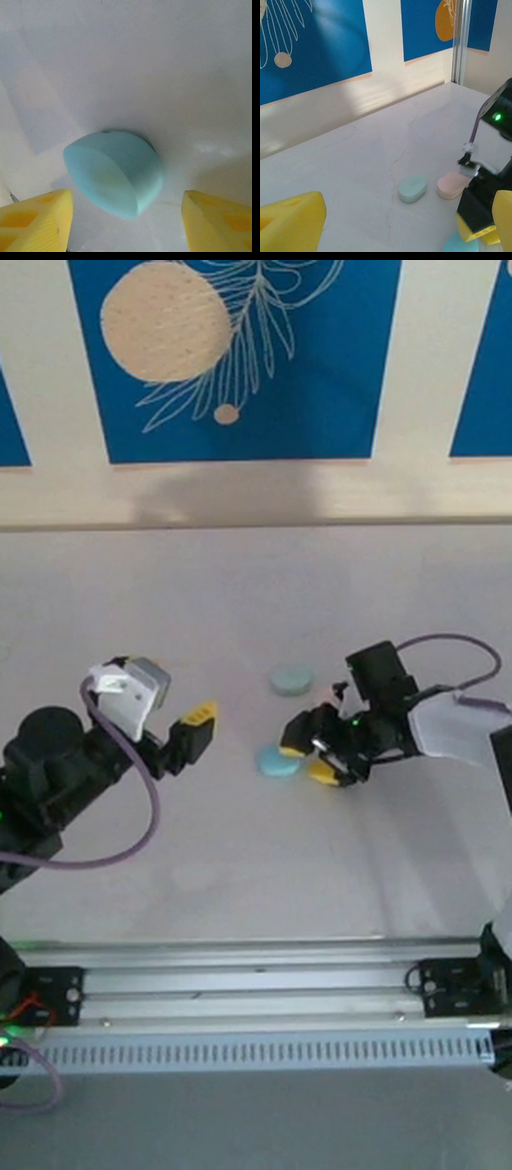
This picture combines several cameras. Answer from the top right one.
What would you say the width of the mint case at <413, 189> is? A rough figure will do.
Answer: 0.05m
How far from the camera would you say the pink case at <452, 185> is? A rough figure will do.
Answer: 0.39m
